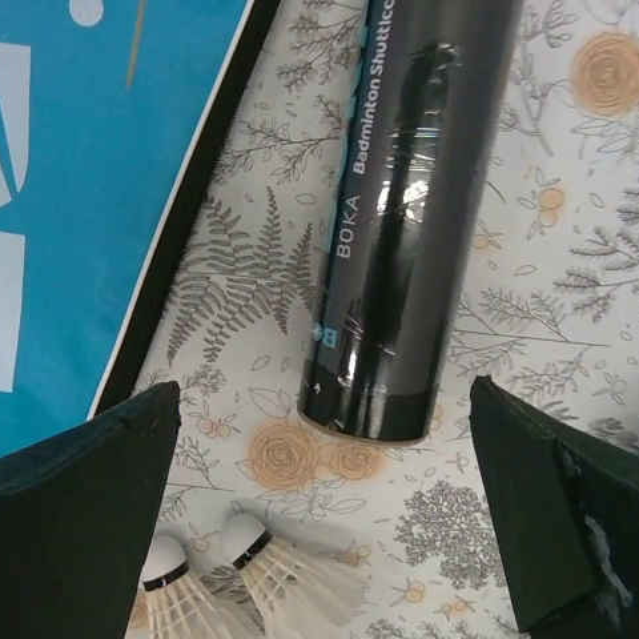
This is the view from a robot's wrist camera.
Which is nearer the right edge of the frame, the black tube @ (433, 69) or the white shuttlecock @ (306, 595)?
the black tube

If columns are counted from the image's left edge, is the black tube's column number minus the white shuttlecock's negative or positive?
positive

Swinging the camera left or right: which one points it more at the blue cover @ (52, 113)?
left

